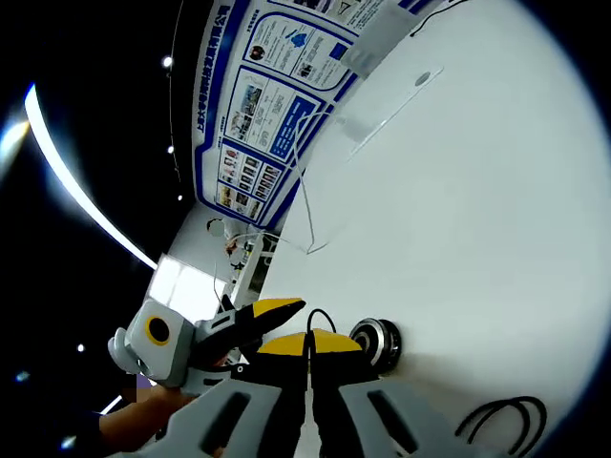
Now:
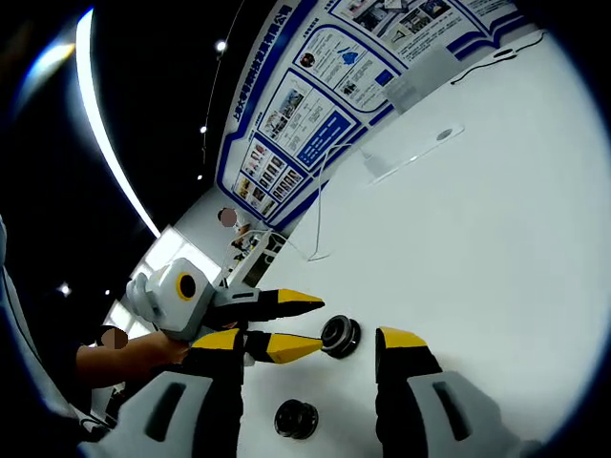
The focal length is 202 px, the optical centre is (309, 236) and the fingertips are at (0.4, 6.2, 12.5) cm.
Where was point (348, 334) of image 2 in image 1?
[386, 341]
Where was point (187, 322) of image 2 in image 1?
[171, 368]
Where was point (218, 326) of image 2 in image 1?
[208, 365]
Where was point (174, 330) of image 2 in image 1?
[160, 379]
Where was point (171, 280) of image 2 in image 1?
[140, 328]
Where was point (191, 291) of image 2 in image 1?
[165, 334]
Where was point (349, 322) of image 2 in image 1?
[382, 324]
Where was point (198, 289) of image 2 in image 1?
[172, 330]
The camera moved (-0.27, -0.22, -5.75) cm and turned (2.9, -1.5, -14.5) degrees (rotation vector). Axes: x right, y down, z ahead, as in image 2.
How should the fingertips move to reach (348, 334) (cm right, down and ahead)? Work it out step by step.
Same point in image 1: (386, 341)
Lens distortion: too large to triangulate
Estimated depth: about 16.4 cm
Right of the camera: about 3.5 cm
Down from the camera: about 8.7 cm
Offset = (right, down, depth) - fingertips = (3.5, 8.7, 16.4) - (0.4, 6.2, 12.5) = (3.1, 2.5, 3.9) cm
Is that point where the fingertips would close? no
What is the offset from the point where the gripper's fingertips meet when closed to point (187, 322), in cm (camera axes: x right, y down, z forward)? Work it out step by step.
Same point in image 1: (171, 368)
Lens distortion: too large to triangulate
Estimated depth: about 15.4 cm
Right of the camera: about -11.5 cm
Down from the camera: about 8.2 cm
Offset = (right, down, depth) - fingertips = (-11.5, 8.2, 15.4) - (0.4, 6.2, 12.5) = (-11.9, 2.0, 2.9) cm
Is that point where the fingertips would close? no
